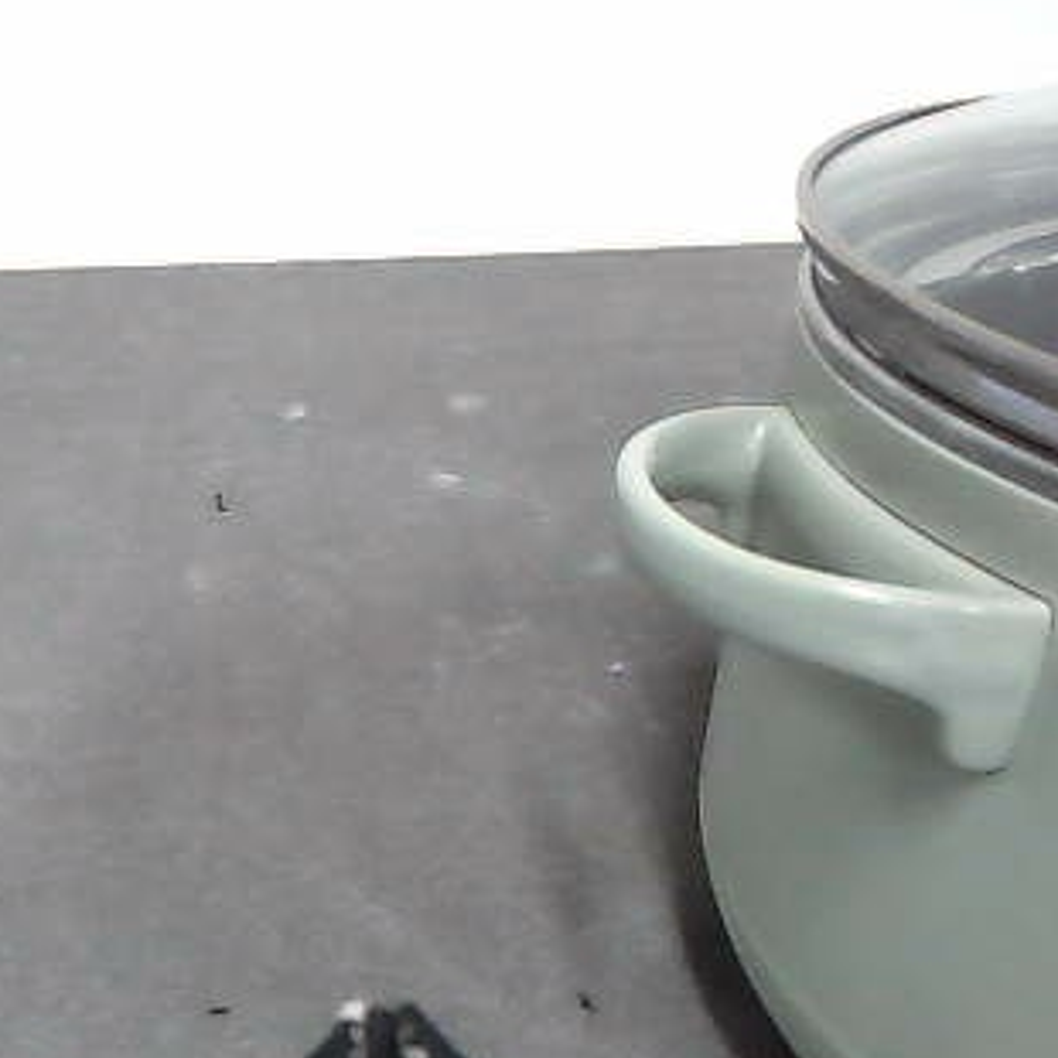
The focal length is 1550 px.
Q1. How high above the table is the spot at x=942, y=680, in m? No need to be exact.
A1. 0.11 m.

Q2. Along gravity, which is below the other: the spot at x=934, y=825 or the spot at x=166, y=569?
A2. The spot at x=166, y=569.

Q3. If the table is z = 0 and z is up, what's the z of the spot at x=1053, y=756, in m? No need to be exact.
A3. 0.10 m.

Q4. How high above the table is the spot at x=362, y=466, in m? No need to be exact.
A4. 0.00 m.

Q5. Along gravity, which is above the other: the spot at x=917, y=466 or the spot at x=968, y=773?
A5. The spot at x=917, y=466.

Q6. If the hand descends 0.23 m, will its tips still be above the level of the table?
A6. No.

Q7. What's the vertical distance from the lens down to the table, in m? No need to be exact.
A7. 0.21 m.

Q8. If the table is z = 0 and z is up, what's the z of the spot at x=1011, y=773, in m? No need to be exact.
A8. 0.10 m.

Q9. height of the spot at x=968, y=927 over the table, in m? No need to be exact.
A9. 0.07 m.

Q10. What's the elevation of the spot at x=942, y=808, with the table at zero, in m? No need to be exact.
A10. 0.09 m.

